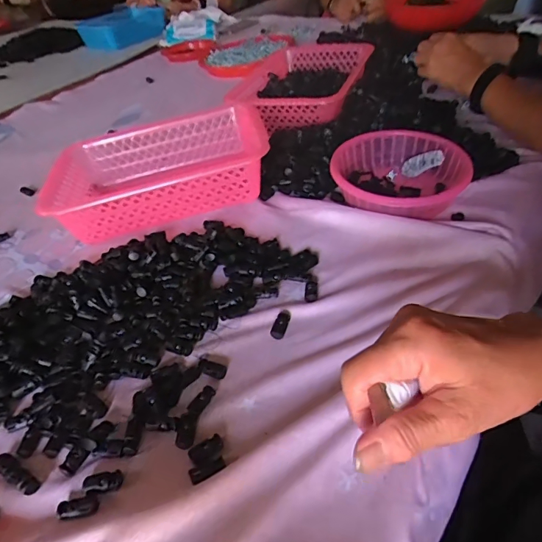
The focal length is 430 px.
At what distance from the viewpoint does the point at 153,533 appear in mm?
307

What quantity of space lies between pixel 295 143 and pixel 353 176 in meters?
0.12

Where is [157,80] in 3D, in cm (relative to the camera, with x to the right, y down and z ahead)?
(-29.3, -49.3, 112.1)

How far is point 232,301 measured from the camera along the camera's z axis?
0.46 meters

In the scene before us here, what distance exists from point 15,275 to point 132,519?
0.37 m

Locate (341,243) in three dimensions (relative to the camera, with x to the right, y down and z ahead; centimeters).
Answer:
(8.4, -3.3, 51.4)

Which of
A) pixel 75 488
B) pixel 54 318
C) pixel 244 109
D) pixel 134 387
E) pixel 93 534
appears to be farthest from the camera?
pixel 244 109

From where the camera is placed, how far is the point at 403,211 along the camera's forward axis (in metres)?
0.49

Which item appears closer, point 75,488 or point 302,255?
point 75,488

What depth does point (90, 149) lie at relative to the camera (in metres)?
0.66

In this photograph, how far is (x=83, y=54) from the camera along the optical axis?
1371 millimetres

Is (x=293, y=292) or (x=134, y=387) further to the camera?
(x=293, y=292)

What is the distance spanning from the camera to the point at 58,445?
368mm

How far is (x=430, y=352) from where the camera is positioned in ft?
0.77

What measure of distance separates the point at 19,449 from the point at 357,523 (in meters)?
0.28

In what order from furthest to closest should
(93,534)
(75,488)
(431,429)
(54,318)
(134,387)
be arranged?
(54,318) > (134,387) > (75,488) > (93,534) > (431,429)

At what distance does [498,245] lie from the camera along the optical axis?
46.0cm

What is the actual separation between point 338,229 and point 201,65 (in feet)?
2.36

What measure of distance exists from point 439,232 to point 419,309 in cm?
23.8

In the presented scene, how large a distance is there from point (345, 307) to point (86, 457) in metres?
0.27

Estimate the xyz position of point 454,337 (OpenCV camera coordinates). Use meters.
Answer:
(0.101, 0.037, 0.238)

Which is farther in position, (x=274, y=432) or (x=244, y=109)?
(x=244, y=109)

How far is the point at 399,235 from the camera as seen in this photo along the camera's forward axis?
1.617 ft
